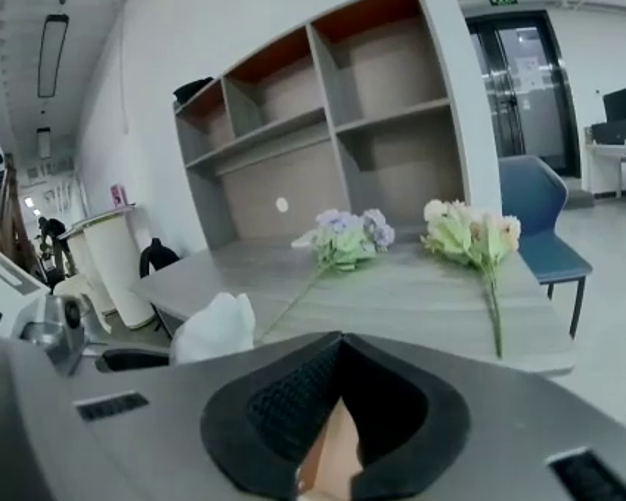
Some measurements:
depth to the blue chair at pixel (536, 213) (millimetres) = 748
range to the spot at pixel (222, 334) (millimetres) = 130
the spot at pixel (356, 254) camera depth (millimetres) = 387
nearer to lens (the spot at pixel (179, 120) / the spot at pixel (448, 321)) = spot at pixel (448, 321)
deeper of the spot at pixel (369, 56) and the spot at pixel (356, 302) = spot at pixel (369, 56)
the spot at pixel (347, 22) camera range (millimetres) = 370
